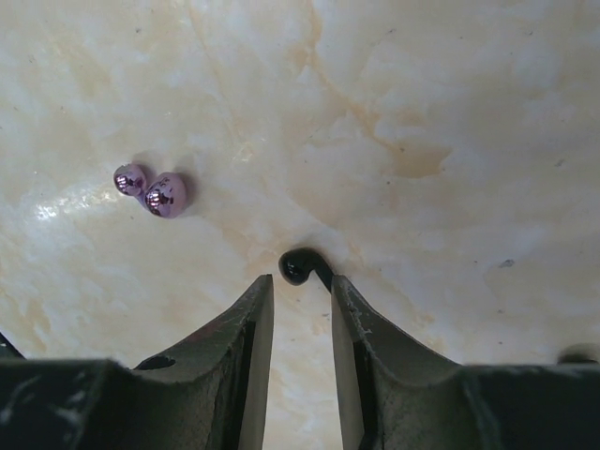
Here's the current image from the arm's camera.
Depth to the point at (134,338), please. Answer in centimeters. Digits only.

23.9

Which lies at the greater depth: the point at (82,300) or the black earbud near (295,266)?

point at (82,300)

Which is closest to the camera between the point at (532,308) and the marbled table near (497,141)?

marbled table near (497,141)

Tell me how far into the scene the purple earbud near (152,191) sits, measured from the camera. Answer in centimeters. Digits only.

15.9

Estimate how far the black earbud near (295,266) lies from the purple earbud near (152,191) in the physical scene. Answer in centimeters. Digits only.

6.5

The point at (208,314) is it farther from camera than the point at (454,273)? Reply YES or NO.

YES.

